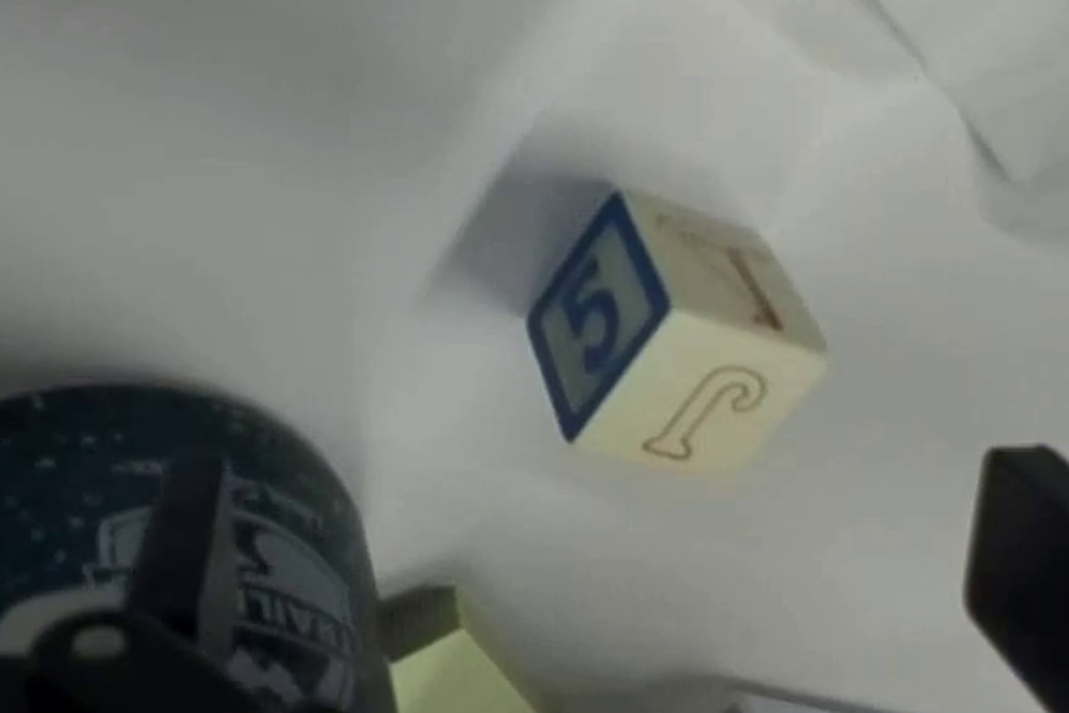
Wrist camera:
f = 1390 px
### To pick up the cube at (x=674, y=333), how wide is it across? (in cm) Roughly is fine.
4 cm

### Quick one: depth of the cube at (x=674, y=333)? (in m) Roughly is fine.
0.20 m

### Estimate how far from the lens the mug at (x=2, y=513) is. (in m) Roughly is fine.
0.21 m

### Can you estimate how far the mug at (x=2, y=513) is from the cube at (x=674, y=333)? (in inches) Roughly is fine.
4 in

